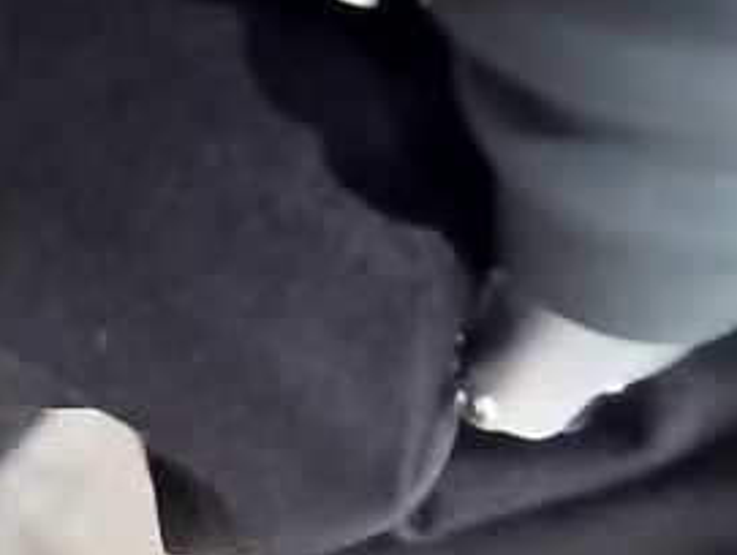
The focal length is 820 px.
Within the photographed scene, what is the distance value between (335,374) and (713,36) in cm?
4.1

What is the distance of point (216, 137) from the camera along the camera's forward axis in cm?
7.4

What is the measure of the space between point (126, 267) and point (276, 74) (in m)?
0.022

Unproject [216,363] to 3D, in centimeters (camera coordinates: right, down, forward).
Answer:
(-1.5, 0.8, 7.8)

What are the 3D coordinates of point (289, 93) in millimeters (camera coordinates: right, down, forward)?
(-7, -17, 77)

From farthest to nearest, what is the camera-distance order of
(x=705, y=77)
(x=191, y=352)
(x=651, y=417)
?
(x=651, y=417) → (x=191, y=352) → (x=705, y=77)

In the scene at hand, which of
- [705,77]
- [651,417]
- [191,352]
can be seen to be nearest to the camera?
[705,77]

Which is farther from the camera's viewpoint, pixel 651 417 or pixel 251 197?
pixel 651 417

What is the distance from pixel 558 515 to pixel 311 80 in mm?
72

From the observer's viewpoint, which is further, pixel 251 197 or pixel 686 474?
pixel 686 474

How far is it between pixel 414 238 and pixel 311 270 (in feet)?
0.034

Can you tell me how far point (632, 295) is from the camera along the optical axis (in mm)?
74

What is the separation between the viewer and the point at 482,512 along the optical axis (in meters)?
0.113

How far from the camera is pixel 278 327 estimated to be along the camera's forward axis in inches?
3.05

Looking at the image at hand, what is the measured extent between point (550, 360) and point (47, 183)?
5.1cm

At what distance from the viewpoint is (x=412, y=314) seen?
0.266ft

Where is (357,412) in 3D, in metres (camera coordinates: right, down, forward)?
(-0.001, 0.013, 0.081)

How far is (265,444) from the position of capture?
0.082 meters

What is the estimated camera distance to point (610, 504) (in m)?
0.117

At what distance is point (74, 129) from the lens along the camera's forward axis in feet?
0.237

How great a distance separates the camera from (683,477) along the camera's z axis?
0.117m

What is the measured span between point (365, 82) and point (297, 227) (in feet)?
0.051
